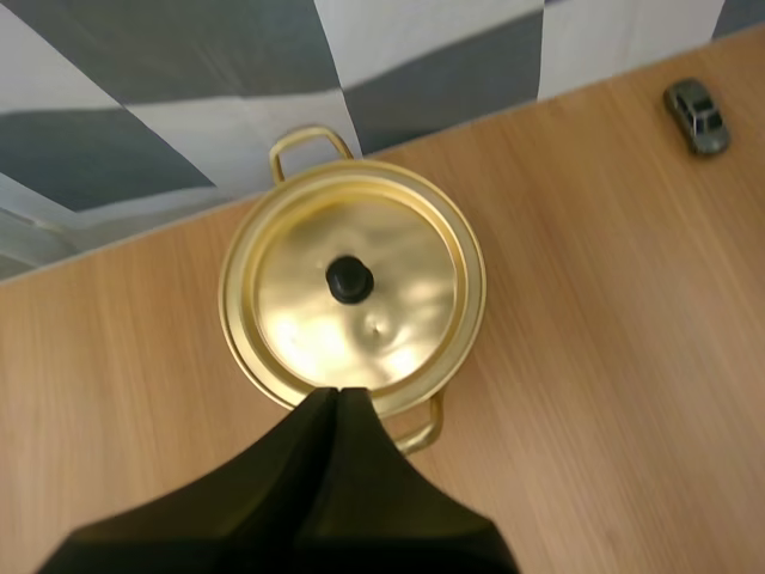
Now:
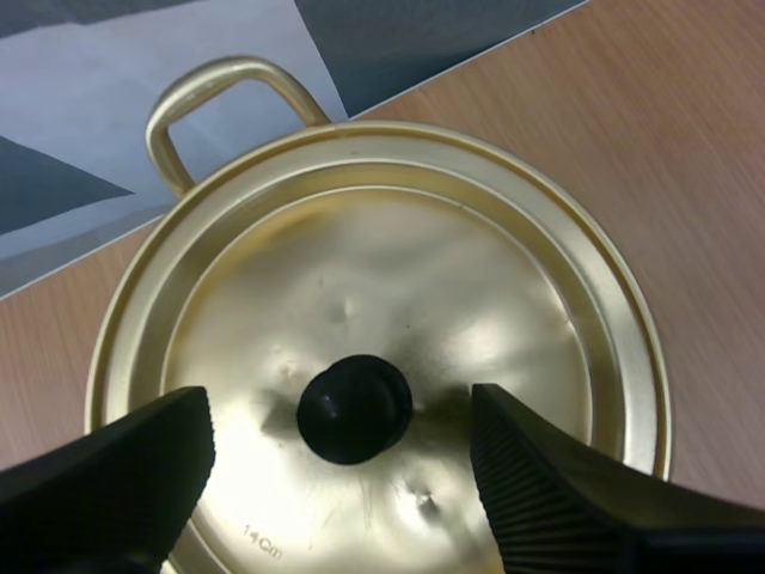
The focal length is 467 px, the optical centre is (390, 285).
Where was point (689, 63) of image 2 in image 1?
[553, 153]
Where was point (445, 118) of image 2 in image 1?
[417, 165]
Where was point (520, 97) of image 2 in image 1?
[460, 159]
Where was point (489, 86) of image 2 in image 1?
[444, 151]
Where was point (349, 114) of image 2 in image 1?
[364, 156]
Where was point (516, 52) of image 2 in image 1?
[462, 134]
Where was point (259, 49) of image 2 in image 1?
[322, 118]
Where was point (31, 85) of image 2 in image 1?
[201, 121]
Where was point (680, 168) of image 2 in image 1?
[541, 208]
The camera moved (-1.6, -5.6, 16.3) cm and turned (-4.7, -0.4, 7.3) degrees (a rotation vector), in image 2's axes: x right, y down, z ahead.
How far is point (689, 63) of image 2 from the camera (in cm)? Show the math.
Match in image 1: (553, 153)
Lens distortion: small
With the camera's turn undone = (553, 153) rotated by (4.7, 0.4, -7.3) degrees = (540, 90)
Disparity in x = 540 − 689 = -149 px
Pixels from centre = 540 − 390 = 150 px
Depth = (focal length × move right − pixels from centre × move ahead) ÷ disparity = (467 × (-1.6) − 150 × 16.3) ÷ (-149) = (-747.2 − 2445) ÷ (-149) = -3192.2 ÷ (-149) = 21.4 cm
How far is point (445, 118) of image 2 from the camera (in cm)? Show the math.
Match in image 1: (417, 165)
Lens distortion: small
With the camera's turn undone = (417, 165) rotated by (4.7, 0.4, -7.3) degrees = (403, 120)
Disparity in x = 403 − 445 = -42 px
Pixels from centre = 403 − 390 = 13 px
Depth = (focal length × move right − pixels from centre × move ahead) ÷ disparity = (467 × (-1.6) − 13 × 16.3) ÷ (-42) = (-747.2 − 211.9) ÷ (-42) = -959.1 ÷ (-42) = 22.8 cm
